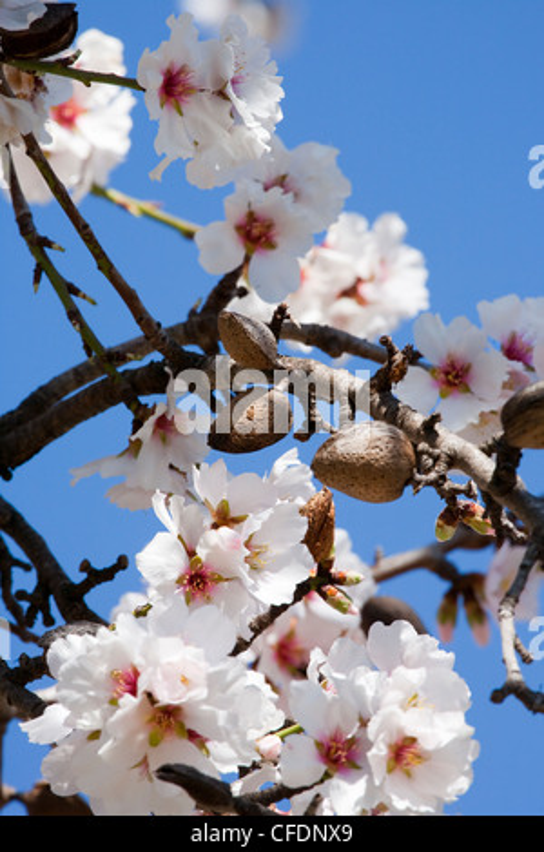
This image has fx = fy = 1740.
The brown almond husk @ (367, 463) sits 57.7 cm from the camera.
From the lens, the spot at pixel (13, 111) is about 66.7 cm away.
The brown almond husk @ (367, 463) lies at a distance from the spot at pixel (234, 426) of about 7.9 cm.
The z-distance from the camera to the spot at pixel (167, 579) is 61.5 cm.
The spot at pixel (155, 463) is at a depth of 67.6 cm.
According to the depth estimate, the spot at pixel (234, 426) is 64.0 cm from the camera.
